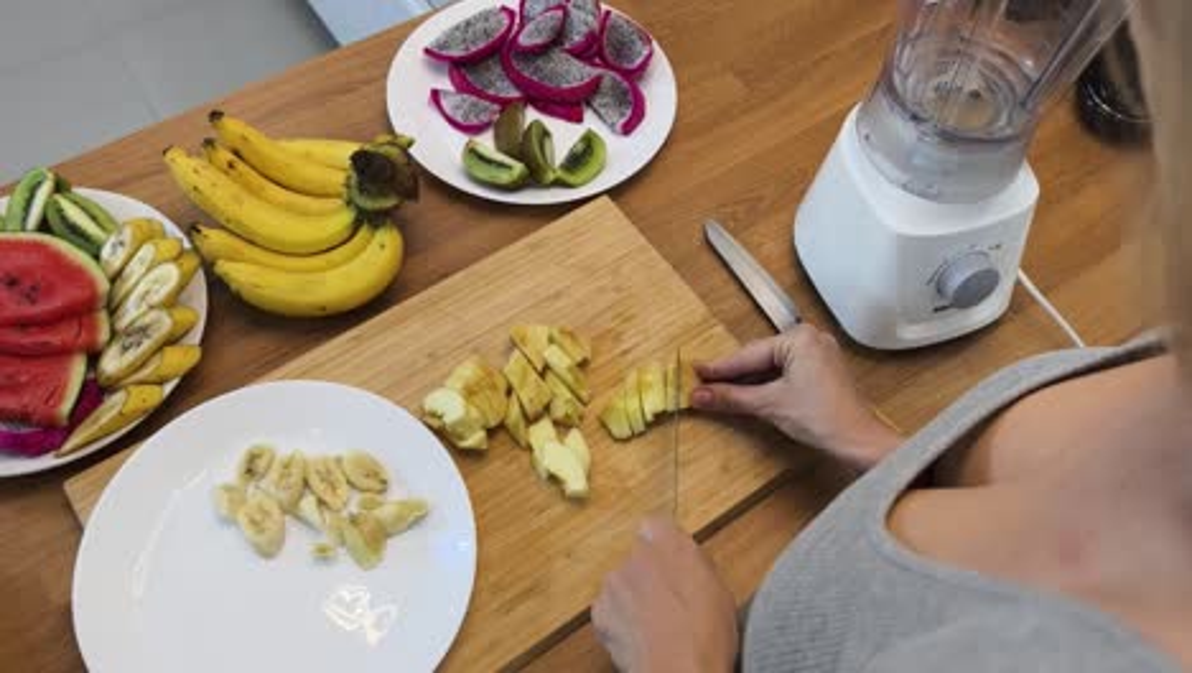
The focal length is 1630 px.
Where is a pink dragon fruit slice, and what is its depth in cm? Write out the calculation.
Position in the image: (551, 75)
Endpoints: (503, 62), (599, 85)
Size in the image = sqrt((599 - 503)**2 + (85 - 62)**2) = 99 px
Actual size ~ 7.9 cm
Depth = focal length * actual size / size in the image = 1630 * 7.9 / 99 = 130.1 cm
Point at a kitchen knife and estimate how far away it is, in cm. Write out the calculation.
Position in the image: (762, 286)
Endpoints: (704, 223), (897, 432)
Size in the image = sqrt((897 - 704)**2 + (432 - 223)**2) = 284 px
Actual size ~ 20.8 cm
Depth = focal length * actual size / size in the image = 1630 * 20.8 / 284 = 119.4 cm
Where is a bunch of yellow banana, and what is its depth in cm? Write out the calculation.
Position in the image: (299, 215)
Endpoints: (166, 164), (403, 246)
Size in the image = sqrt((403 - 166)**2 + (246 - 164)**2) = 251 px
Actual size ~ 17.9 cm
Depth = focal length * actual size / size in the image = 1630 * 17.9 / 251 = 116.2 cm
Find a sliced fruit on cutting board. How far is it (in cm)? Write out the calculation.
Position in the image: (648, 396)
Endpoints: (604, 426), (694, 368)
Size in the image = sqrt((694 - 604)**2 + (426 - 368)**2) = 107 px
Actual size ~ 7.3 cm
Depth = focal length * actual size / size in the image = 1630 * 7.3 / 107 = 111.2 cm
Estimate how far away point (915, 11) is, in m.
1.157
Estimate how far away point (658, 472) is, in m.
1.103
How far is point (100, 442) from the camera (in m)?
1.083
